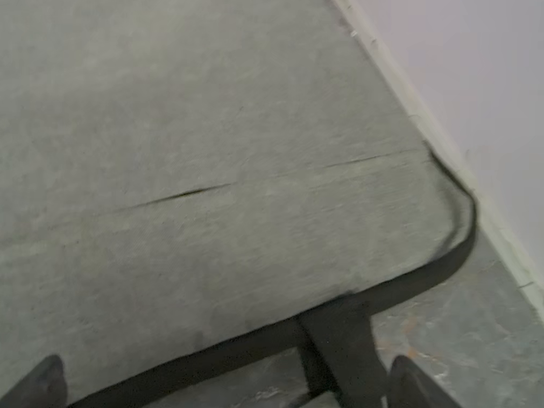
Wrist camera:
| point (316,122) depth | 0.287 m |
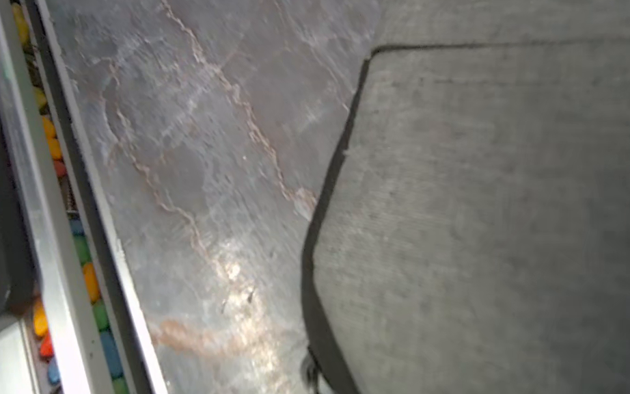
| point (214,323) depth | 0.133 m |
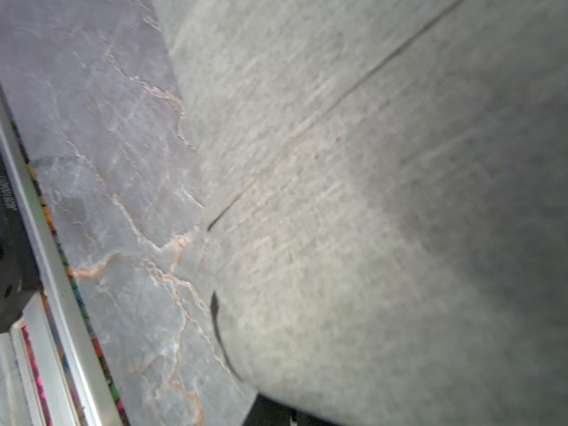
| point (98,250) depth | 0.159 m |
